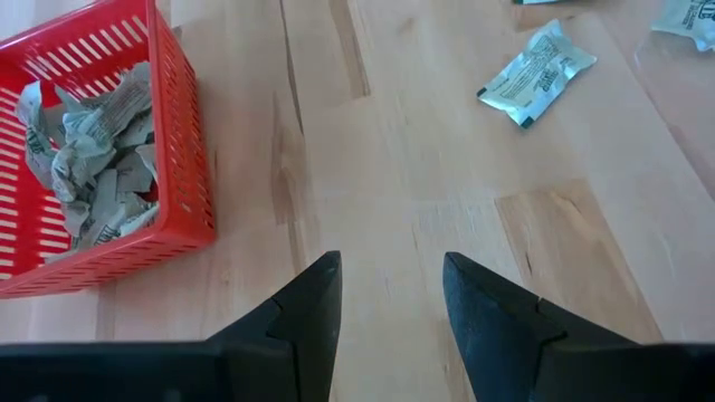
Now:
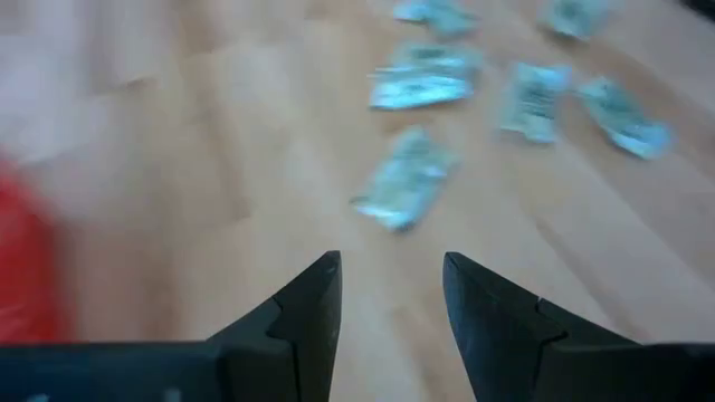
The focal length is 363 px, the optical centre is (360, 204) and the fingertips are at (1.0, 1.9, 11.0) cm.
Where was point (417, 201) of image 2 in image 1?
[543, 99]
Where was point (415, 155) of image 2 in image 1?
[547, 52]
